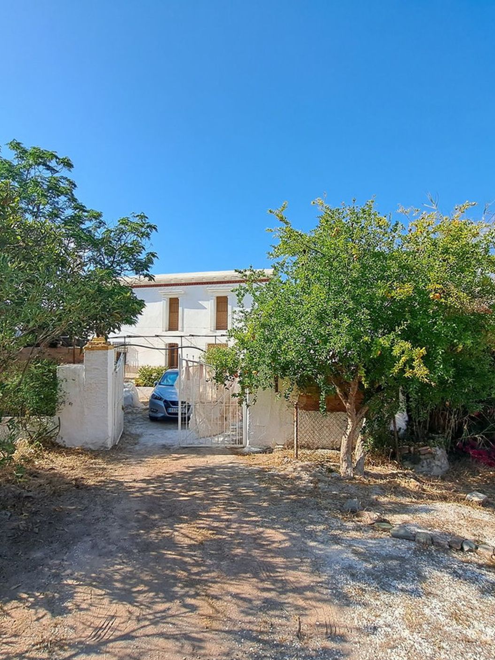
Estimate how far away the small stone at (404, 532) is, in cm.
443.0
